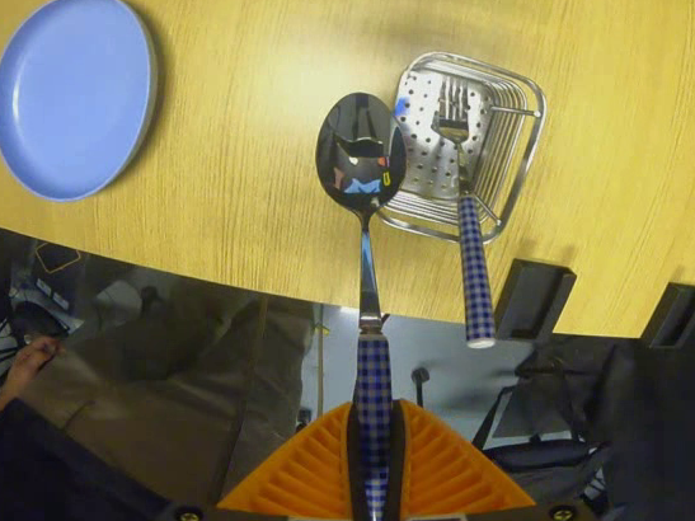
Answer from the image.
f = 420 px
distance camera the blue plate located at [73, 94]
Answer:
Approximately 0.287 m
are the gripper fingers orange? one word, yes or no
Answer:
Yes
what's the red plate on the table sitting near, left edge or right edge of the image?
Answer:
The plate is blue, not red, and it's near the left edge.
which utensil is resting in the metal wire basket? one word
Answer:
Fork
Any idea how far the blue plate located at [73, 94] is from the surface at [601, 173]?
Answer:
Approximately 0.467 m
